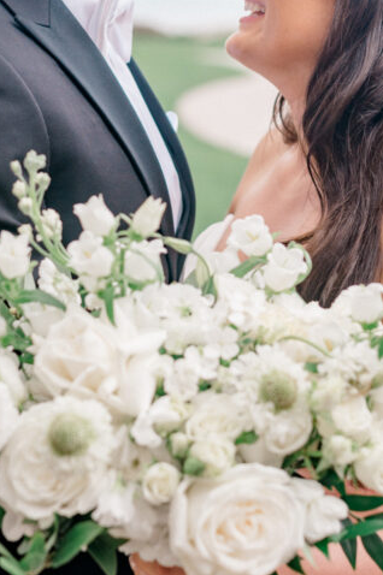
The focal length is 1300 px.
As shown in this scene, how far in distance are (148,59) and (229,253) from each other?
75.9 feet

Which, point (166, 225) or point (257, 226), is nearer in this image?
point (257, 226)

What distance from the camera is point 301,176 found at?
2796mm

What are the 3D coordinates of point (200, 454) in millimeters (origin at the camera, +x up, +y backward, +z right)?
(-190, -1493, 10)

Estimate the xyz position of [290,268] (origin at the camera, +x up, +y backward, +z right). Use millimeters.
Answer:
(25, -1717, 131)

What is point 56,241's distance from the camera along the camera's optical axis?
1.70m

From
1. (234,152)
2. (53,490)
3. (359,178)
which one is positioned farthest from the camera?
(234,152)

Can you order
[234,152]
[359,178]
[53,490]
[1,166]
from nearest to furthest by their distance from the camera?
[53,490], [1,166], [359,178], [234,152]

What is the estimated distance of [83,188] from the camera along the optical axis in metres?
2.20

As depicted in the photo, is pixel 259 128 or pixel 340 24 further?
pixel 259 128

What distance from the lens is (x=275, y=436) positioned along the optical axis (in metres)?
1.54

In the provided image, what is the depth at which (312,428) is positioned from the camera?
1588 millimetres

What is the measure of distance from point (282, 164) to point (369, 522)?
1.46 metres

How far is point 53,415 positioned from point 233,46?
1.41 m

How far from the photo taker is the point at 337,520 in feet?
5.31

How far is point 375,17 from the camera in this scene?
2464mm

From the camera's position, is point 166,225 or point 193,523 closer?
point 193,523

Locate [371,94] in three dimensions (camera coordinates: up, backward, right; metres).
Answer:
(0.37, -2.46, 0.34)

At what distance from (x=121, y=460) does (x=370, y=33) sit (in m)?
1.23

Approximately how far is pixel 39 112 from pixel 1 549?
846 mm

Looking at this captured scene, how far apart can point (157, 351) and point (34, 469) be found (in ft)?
0.71

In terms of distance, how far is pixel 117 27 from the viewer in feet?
9.07

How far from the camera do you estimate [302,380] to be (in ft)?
5.05
